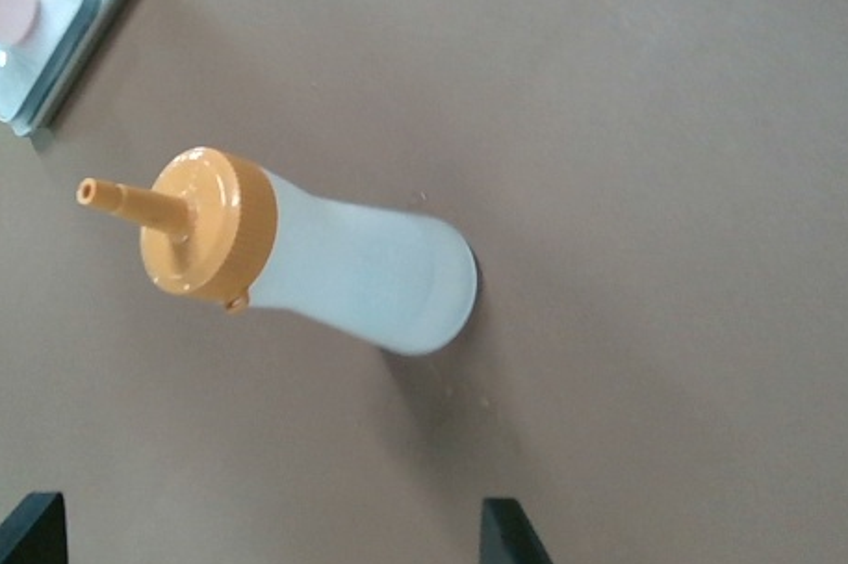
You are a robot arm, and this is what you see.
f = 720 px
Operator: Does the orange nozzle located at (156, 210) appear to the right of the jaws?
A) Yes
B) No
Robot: B)
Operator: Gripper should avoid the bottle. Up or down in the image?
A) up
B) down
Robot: B)
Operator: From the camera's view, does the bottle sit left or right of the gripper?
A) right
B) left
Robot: B)
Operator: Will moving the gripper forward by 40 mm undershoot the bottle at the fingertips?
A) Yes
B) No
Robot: A)
